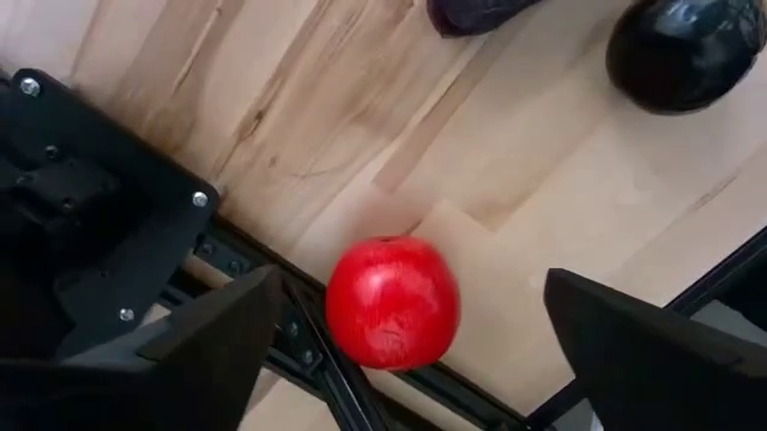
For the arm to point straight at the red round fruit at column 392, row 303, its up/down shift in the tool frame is 66 mm down.
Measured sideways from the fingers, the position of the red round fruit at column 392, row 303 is 7 mm to the left.
